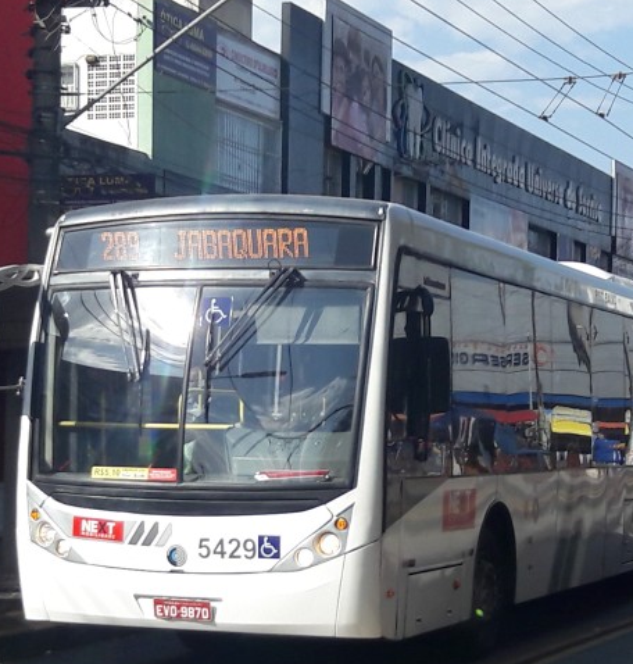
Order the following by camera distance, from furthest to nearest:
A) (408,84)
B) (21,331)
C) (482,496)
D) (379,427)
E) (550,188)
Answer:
1. (550,188)
2. (408,84)
3. (21,331)
4. (482,496)
5. (379,427)

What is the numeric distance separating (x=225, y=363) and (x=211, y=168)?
17.9 meters

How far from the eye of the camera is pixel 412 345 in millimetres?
9580

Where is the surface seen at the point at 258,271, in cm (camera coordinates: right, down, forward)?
(-36, -38, 951)

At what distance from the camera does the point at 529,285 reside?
12316mm

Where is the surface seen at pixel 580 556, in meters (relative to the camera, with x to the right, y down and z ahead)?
(2.38, 2.02, 13.43)

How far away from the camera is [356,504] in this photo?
902cm

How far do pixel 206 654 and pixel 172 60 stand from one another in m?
16.2

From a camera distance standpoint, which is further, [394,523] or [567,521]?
[567,521]

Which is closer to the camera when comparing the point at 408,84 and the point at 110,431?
the point at 110,431

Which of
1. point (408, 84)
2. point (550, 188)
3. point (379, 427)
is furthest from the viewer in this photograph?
point (550, 188)

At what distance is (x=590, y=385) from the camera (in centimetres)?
1385

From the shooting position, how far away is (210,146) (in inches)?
1063

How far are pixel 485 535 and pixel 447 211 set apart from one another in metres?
27.2

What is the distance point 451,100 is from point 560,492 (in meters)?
25.9

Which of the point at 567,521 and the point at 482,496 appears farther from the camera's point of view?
the point at 567,521

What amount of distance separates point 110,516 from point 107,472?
0.93ft

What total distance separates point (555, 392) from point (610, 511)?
221cm

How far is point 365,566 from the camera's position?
29.5ft

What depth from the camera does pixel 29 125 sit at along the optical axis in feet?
69.5

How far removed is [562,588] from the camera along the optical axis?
42.3 ft

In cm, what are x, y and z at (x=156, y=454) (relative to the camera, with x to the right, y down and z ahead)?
(-101, 77, 945)

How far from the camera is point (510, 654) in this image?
11.6 meters
